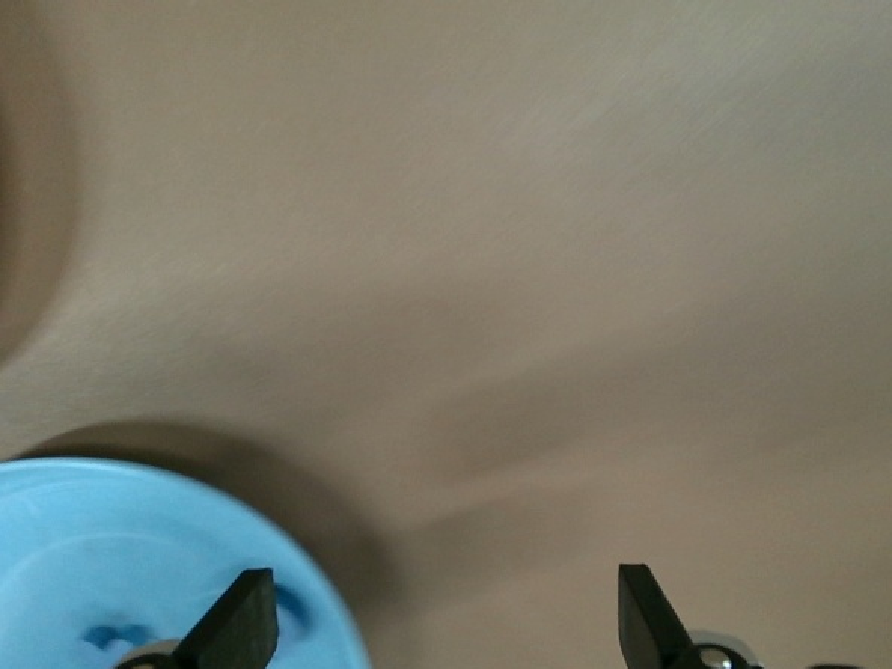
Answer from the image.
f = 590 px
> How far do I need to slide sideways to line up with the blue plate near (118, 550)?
Left 129 millimetres.
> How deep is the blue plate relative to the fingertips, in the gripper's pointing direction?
Around 56 millimetres.
